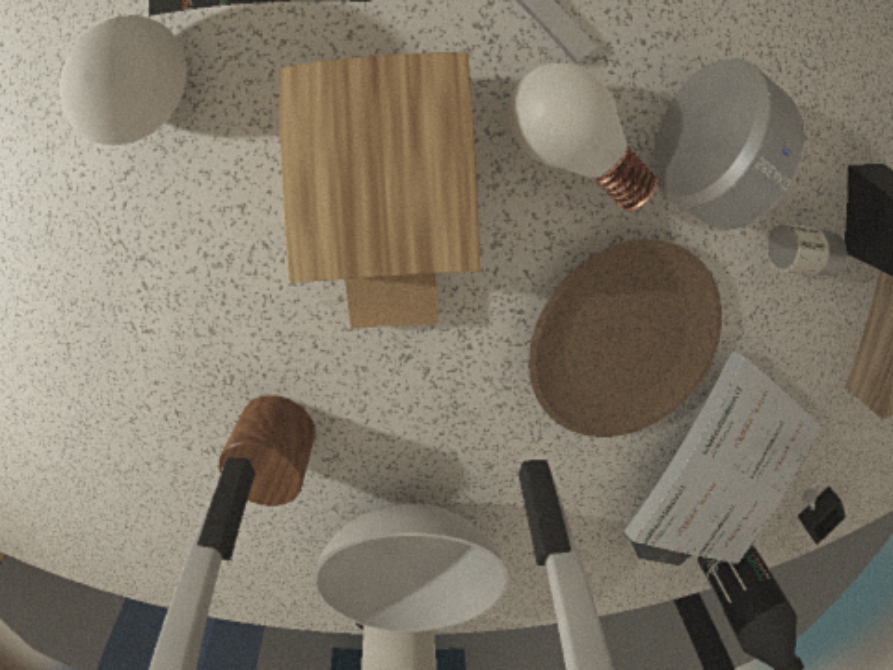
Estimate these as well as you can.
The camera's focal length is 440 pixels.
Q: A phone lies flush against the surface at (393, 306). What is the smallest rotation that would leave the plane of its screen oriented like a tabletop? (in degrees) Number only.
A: 0
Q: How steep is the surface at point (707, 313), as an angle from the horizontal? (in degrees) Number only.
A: 23
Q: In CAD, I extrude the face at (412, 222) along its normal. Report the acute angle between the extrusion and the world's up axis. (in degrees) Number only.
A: 13
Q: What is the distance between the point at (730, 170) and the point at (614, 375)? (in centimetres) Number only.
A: 16
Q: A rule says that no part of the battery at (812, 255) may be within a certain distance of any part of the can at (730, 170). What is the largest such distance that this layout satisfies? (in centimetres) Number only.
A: 8
